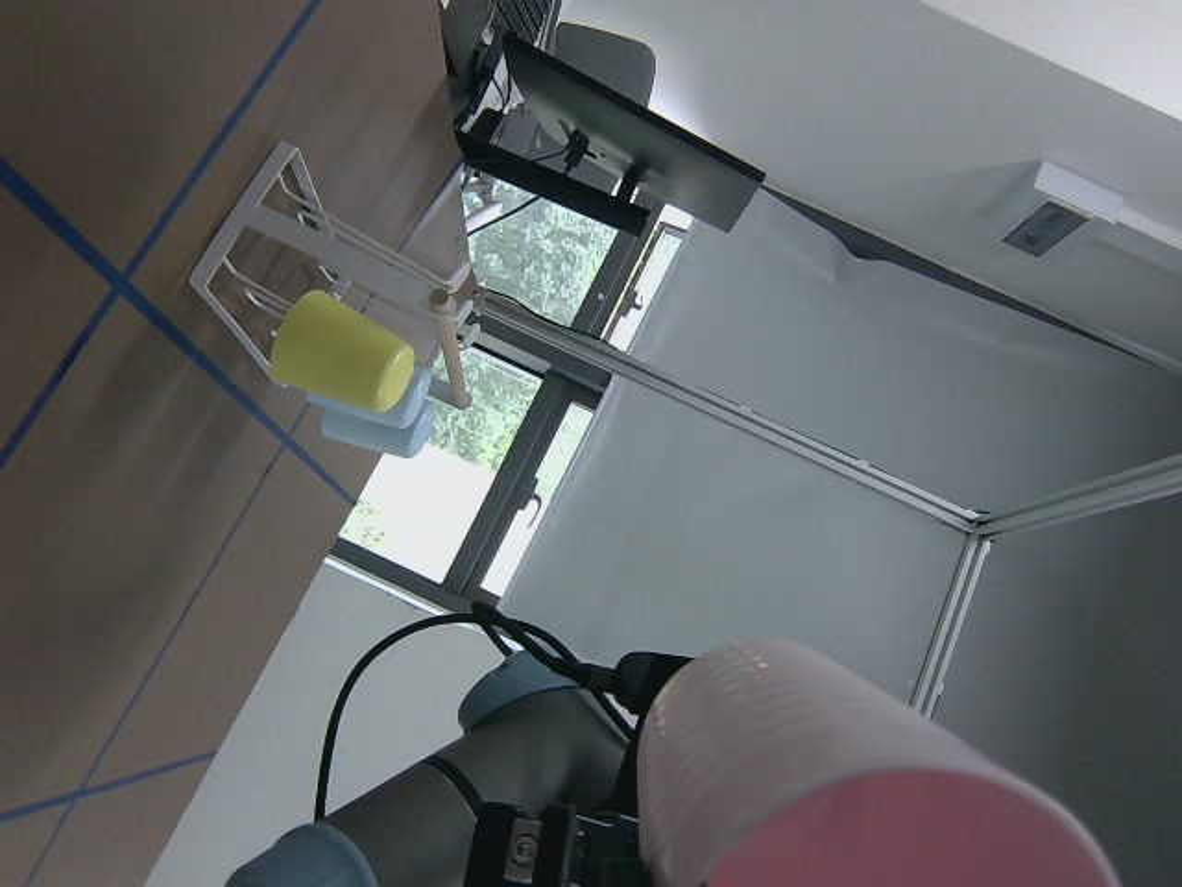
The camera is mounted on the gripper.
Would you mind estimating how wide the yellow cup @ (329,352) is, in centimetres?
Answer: Maybe 6.5 cm.
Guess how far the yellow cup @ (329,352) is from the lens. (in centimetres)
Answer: Close to 60.6 cm.
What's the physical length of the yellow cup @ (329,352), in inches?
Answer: Roughly 3.8 in.
